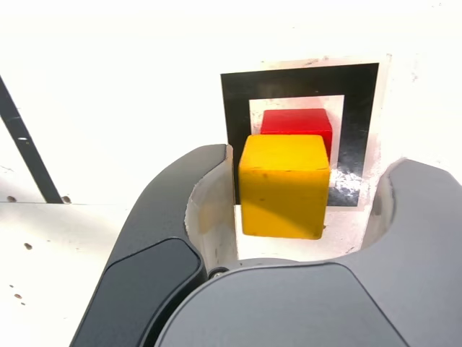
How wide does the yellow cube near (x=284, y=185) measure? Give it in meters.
About 0.040 meters across.
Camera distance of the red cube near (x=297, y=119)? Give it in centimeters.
Maybe 17.3 centimeters.
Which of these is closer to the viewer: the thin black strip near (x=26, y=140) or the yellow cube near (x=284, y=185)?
The yellow cube.
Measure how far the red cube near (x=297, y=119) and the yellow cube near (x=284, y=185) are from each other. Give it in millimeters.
Straight line: 62 millimeters.
